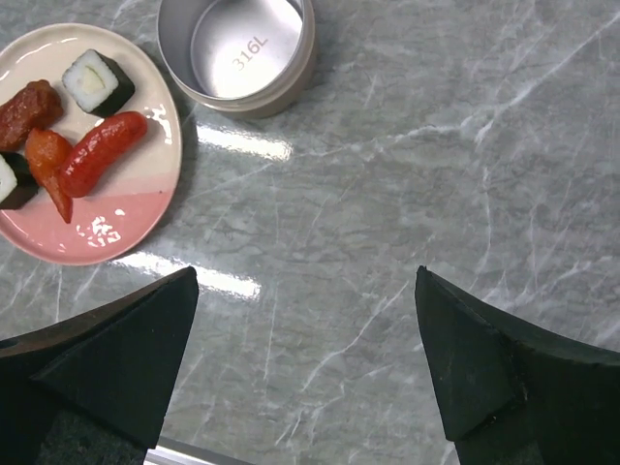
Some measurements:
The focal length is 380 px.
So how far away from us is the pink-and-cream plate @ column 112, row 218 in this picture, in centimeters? Looks like 33.5 centimeters.
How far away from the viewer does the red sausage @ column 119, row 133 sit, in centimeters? Roughly 30.4 centimeters from the viewpoint.
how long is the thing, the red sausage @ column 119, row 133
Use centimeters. 9.2 centimeters or so.
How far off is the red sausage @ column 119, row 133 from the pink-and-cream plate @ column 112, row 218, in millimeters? Close to 77 millimeters.
